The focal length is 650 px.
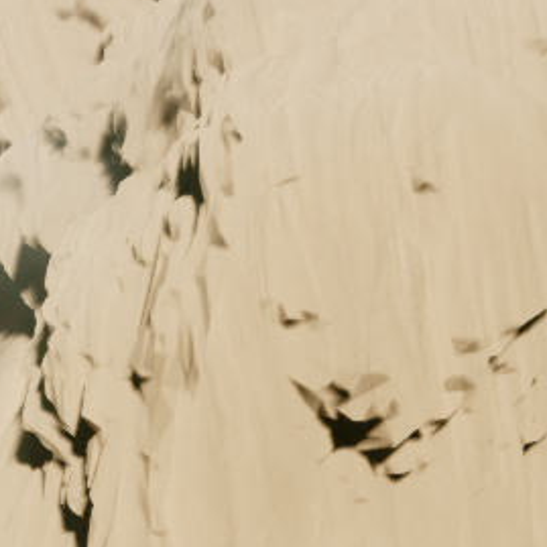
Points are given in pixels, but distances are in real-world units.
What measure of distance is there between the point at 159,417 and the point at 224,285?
130 inches

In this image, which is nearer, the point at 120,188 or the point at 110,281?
the point at 110,281

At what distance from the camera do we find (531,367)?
14056mm

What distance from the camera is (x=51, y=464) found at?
699 inches

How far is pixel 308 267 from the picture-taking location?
14.3 metres

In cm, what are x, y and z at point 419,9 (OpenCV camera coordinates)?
(511, -897, 2515)

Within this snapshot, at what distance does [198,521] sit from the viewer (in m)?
12.7

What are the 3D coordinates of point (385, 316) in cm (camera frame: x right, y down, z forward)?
(230, 97, 1360)

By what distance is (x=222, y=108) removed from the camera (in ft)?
58.5

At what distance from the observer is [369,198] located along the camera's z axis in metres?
14.7

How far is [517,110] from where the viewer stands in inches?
620

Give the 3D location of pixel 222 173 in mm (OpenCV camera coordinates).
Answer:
(-1242, -2242, 16295)

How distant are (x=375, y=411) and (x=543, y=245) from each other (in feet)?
16.2

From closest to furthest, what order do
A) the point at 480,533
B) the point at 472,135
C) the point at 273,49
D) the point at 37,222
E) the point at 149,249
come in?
the point at 480,533 → the point at 472,135 → the point at 149,249 → the point at 273,49 → the point at 37,222

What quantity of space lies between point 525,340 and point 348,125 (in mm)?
6239

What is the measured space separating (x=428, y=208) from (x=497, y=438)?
522cm

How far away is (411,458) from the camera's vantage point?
13608 mm

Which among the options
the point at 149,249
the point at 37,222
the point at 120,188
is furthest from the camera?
the point at 37,222

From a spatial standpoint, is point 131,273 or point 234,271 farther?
point 131,273

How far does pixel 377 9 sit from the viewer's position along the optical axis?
2526 centimetres

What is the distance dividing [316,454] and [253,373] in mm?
2262

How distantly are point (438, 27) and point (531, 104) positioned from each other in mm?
10069

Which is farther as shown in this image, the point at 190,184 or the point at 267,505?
the point at 190,184
